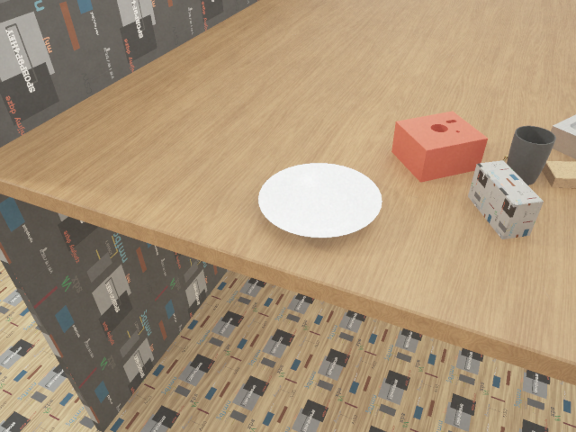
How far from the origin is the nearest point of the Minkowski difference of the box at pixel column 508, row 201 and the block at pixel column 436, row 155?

~5 centimetres

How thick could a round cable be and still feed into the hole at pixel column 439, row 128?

~2 centimetres

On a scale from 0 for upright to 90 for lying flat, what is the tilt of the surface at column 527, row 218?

~0°

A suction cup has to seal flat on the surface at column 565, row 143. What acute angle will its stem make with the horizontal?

~0°

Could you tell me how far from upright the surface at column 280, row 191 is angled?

~63°

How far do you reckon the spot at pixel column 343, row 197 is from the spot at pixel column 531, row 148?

~23 centimetres

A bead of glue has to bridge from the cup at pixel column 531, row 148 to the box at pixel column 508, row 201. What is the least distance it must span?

~4 centimetres

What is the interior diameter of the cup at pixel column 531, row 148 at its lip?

~4 centimetres

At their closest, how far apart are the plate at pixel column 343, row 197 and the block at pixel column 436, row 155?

~7 centimetres

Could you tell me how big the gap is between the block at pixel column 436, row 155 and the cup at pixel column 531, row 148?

~3 centimetres

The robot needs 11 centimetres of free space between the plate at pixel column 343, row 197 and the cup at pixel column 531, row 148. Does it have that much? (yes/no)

yes

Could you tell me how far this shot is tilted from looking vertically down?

~51°

